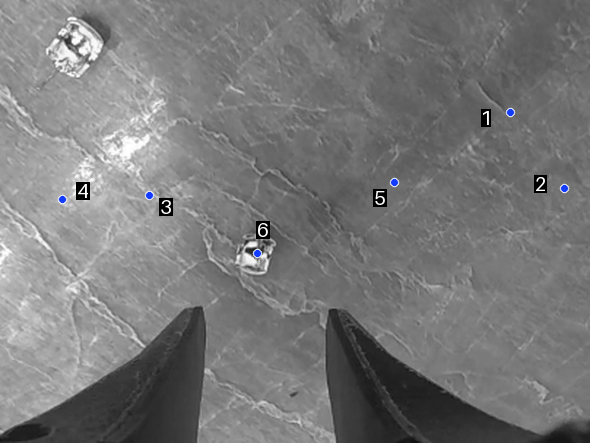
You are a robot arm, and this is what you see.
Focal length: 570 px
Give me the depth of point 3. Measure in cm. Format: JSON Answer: {"value_cm": 15.0}
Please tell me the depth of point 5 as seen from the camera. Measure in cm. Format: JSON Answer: {"value_cm": 15.1}
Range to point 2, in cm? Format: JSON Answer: {"value_cm": 15.5}
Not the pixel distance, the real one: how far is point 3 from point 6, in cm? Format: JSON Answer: {"value_cm": 3.3}
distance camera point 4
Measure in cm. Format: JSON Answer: {"value_cm": 14.9}
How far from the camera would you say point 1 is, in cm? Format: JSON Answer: {"value_cm": 14.3}
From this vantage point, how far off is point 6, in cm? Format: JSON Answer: {"value_cm": 15.8}
